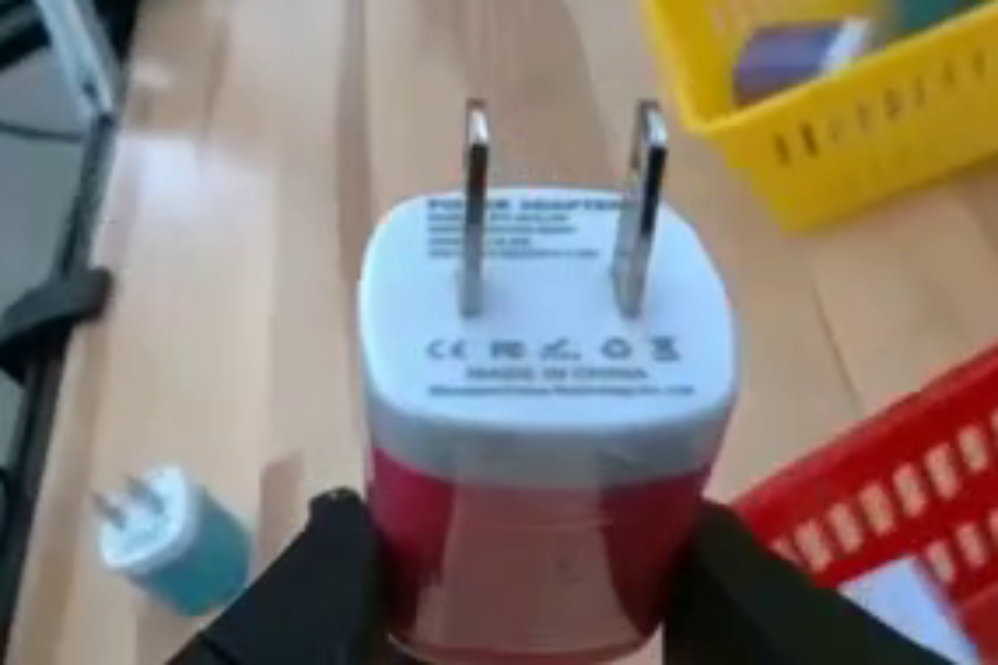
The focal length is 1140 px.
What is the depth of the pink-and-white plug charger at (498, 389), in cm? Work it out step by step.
Real size ≈ 2.8 cm
Endpoints: (362, 395), (736, 379)
Apparent size = √((736 − 362)² + (395 − 379)²) = 374 px
Depth = focal length × real size / apparent size = 1140 × 2.8 / 374 = 8.5 cm
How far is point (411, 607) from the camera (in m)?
0.096
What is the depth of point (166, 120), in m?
0.548
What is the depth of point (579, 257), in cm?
9.2
